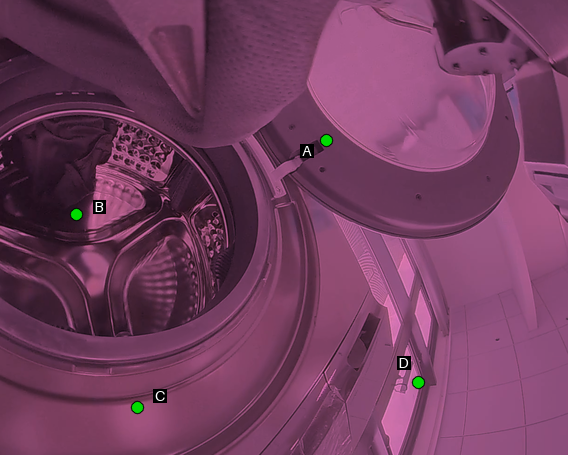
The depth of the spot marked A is 30.3 centimeters.
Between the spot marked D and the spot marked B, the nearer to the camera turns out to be the spot marked B.
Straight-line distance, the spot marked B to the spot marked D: 339.9 centimeters.
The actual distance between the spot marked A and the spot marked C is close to 32.3 centimeters.
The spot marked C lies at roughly 10.1 centimeters from the camera.
